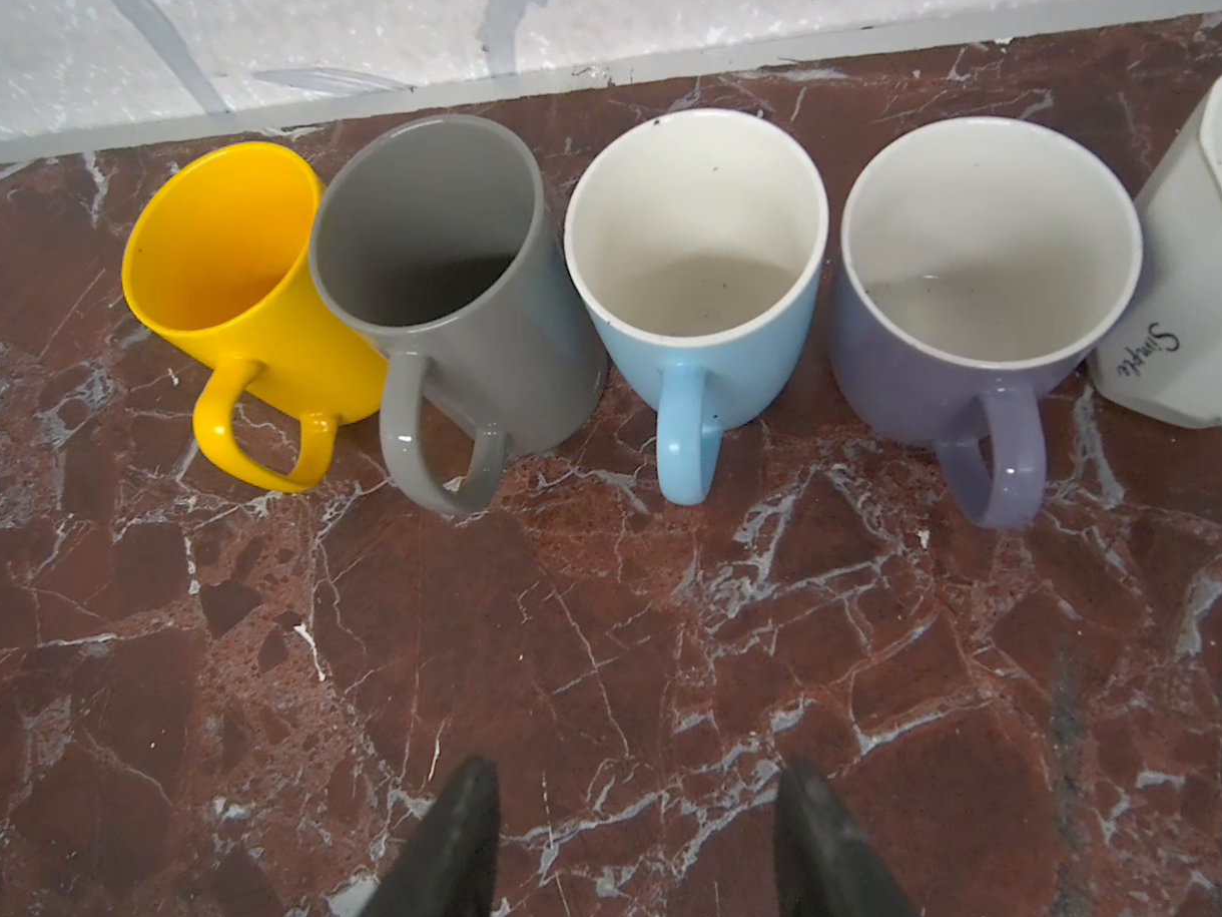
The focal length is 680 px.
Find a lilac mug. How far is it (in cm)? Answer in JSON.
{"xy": [988, 238], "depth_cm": 25.9}
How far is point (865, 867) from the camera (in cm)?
7.1
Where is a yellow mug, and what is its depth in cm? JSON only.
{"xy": [220, 288], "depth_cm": 29.3}
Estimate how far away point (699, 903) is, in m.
0.23
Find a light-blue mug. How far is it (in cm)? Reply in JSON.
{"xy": [700, 216], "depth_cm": 26.2}
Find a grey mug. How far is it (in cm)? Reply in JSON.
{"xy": [441, 276], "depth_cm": 27.5}
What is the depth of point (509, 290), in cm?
20.7
